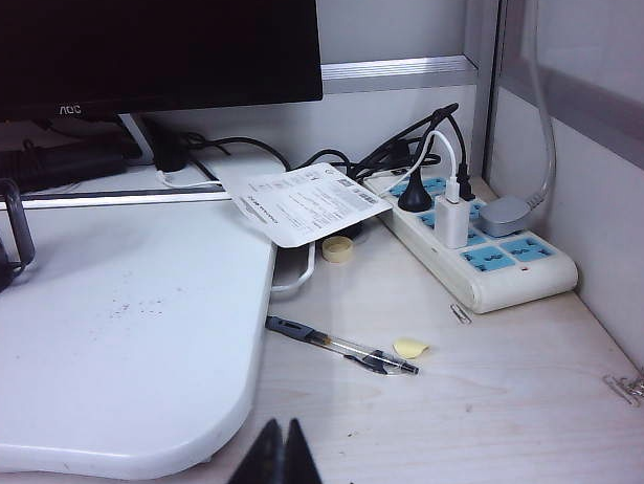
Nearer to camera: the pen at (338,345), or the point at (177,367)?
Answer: The point at (177,367) is in front.
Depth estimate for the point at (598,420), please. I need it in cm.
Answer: About 29.8 centimetres from the camera.
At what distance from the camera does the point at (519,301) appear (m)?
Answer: About 0.396 metres.
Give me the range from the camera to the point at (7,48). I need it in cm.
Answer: It's about 48.9 centimetres away.
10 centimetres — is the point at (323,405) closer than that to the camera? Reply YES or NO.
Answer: NO
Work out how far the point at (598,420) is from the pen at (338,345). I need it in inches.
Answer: About 7.1 inches, straight-line.
